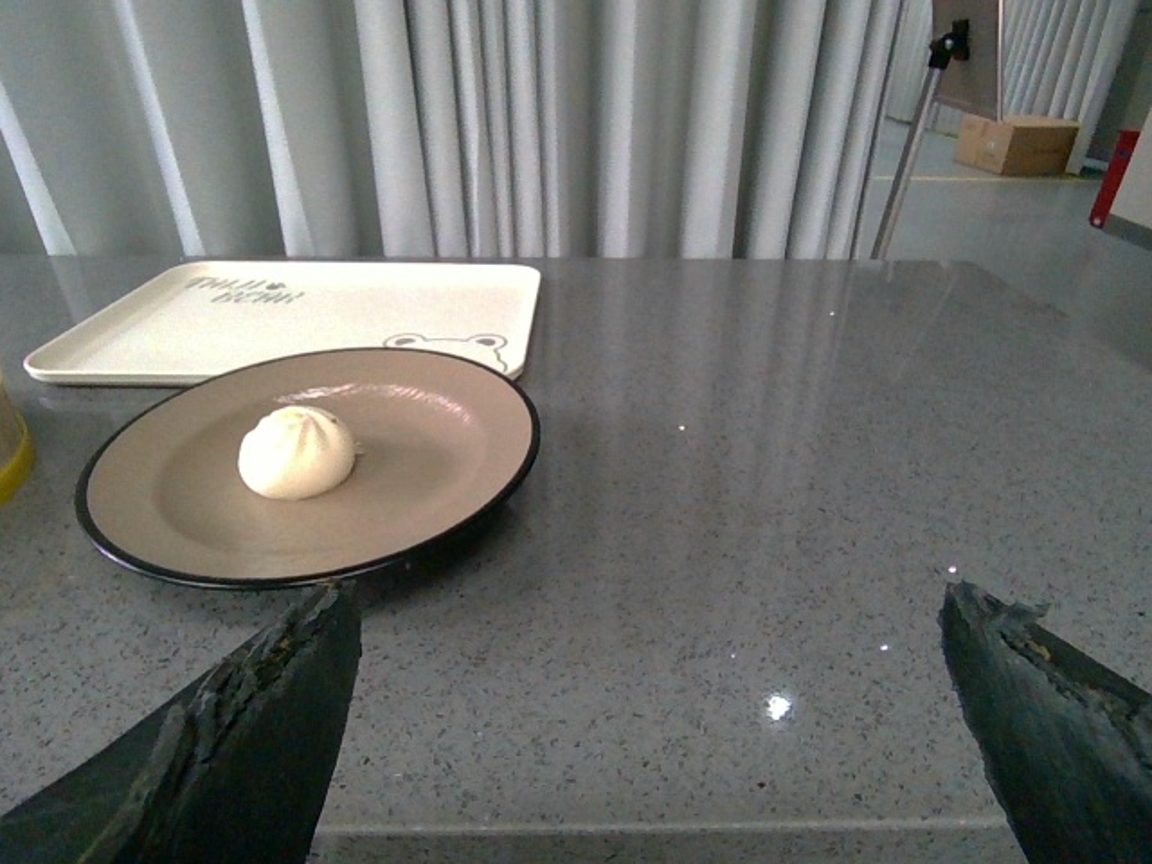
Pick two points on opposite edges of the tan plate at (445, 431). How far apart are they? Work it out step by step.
Physical span ≈ 21.7 cm
Opposite edges: (76, 507), (539, 429)
Span in pixels = sqrt((539 - 76)^2 + (507 - 429)^2) = 470 px
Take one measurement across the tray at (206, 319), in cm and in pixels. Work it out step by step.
Physical span ≈ 37.8 cm
Opposite edges: (81, 323), (531, 323)
Span in pixels = 531 - 81 = 450 px
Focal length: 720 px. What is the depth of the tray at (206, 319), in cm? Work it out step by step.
Distance = focal length * physical span / span in pixels = 720 * 37.8 / 450 = 60.5 cm
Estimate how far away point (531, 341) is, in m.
0.608
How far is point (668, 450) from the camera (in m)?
0.454
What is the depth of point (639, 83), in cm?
71.9
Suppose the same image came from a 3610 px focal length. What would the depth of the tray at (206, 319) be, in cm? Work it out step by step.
Distance = focal length * physical span / span in pixels = 3610 * 37.8 / 450 = 303.2 cm
